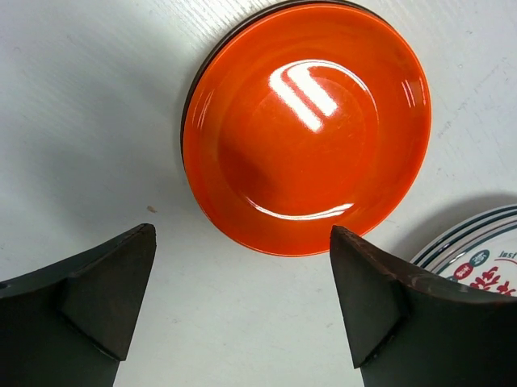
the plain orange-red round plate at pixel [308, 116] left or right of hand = right
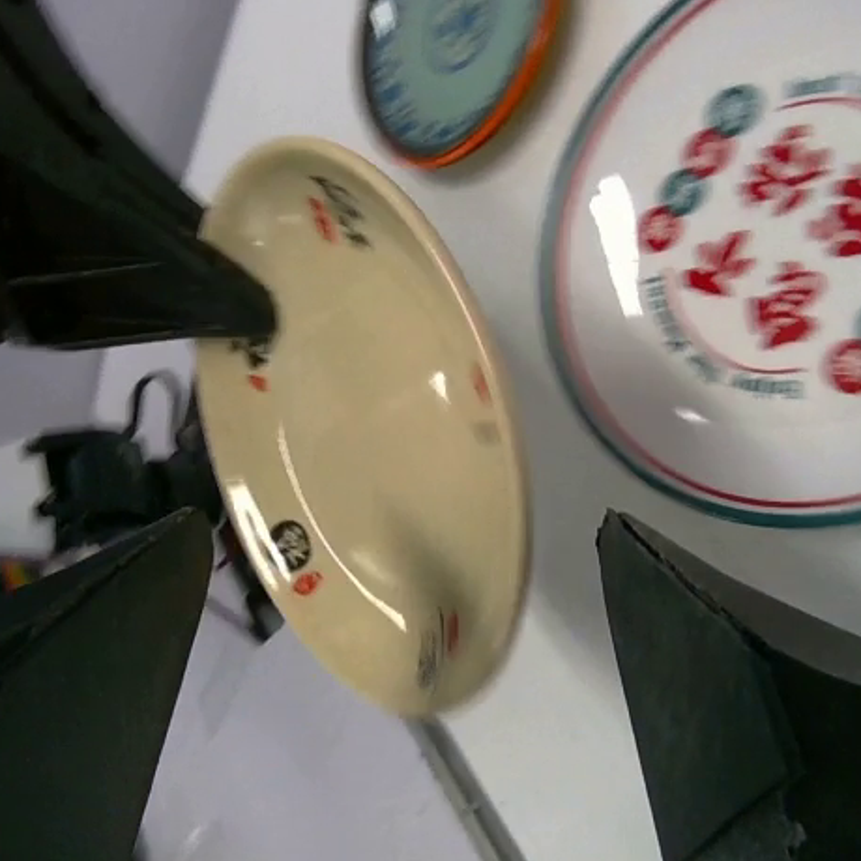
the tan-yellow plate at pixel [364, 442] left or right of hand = left
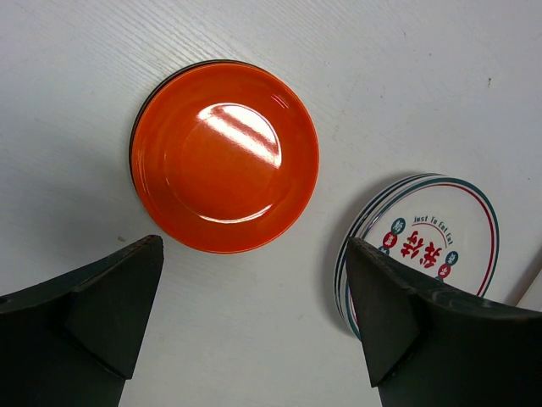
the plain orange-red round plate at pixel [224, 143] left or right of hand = left
